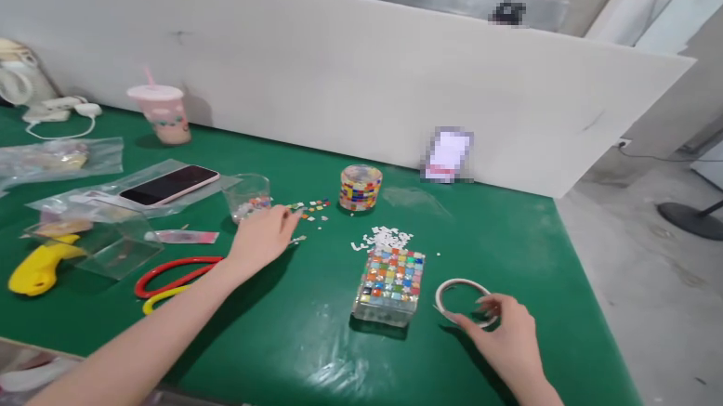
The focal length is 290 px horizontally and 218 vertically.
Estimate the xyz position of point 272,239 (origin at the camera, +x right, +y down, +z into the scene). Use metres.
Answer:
(-0.110, 0.061, 0.394)

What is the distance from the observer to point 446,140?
1.979 feet

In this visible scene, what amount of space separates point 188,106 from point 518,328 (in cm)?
87.6

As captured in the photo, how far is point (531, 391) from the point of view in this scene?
0.30 m

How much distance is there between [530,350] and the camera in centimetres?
33.4

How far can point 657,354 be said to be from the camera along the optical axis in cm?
112.7

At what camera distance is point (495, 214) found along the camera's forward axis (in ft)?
1.97

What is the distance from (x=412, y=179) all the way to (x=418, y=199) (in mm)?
86

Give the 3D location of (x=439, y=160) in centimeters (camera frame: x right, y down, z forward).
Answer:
(17.8, -13.0, 64.2)

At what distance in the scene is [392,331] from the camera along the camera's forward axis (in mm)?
389

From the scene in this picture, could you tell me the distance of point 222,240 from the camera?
1.623 feet

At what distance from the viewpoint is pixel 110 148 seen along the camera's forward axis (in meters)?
0.64

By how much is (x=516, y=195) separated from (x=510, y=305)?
15.89 inches

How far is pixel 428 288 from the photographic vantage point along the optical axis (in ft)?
1.47

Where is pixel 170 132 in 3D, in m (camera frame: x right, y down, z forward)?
(-0.405, -0.204, 0.666)
